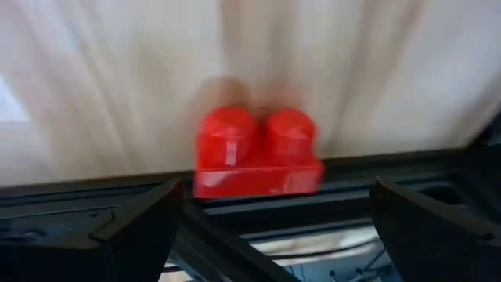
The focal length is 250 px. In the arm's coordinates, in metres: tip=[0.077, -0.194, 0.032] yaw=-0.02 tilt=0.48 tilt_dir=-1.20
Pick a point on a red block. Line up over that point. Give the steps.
Red block: at (256, 161)
Going straight down, the gripper lands at: (264, 148)
Error right in the image: about -0.005 m
Error up in the image: about -0.004 m
Image right, in the arm's axes = (cos(yaw), sin(yaw)) = (cos(-0.02), sin(-0.02)) = (1.000, -0.020)
Image up, in the arm's axes = (-sin(yaw), cos(yaw)) = (0.020, 1.000)
Move = error right * image right + error up * image up = -0.005 * (1.000, -0.020) + (-0.004) * (0.020, 1.000) = (-0.005, -0.004) m
New position = tip + move = (0.077, -0.194) + (-0.005, -0.004) = (0.072, -0.198) m
Distance to move = sqrt((-0.005)^2 + (-0.004)^2) = 0.006 m
Lined up before the move (within 0.02 m)? 0.006 < 0.02, so yes
